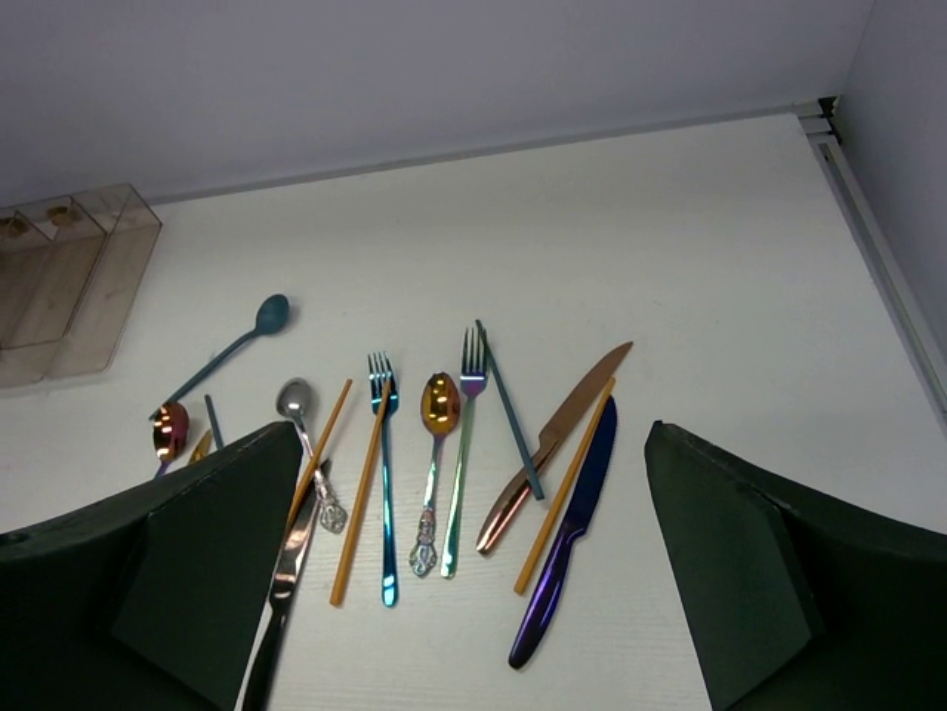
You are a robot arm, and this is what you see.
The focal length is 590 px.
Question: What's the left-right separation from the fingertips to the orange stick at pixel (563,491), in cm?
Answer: right: 7.0cm

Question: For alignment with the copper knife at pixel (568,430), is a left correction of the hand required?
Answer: nope

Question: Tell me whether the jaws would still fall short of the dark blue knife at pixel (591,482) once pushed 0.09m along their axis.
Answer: yep

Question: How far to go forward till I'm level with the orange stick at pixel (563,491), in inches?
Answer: 5.0in

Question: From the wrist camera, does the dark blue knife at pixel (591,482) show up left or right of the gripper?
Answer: right

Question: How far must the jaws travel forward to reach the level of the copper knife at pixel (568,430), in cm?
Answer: 17.7cm

